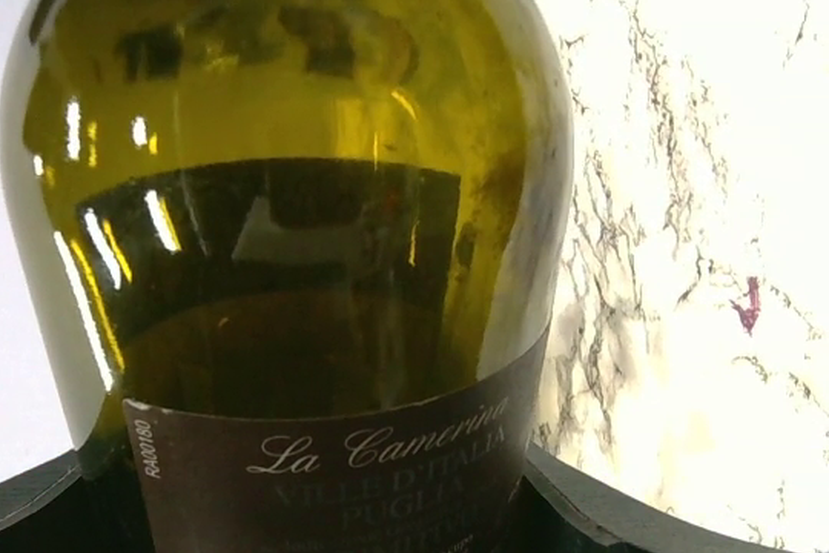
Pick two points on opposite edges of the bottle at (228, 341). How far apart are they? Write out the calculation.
Real size: about 6.3 cm
Endpoints: (45, 341), (544, 341)
Apparent size = 544 - 45 = 499 px
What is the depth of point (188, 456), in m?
0.066
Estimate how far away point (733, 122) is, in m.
0.279
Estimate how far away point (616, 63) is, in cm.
33.3
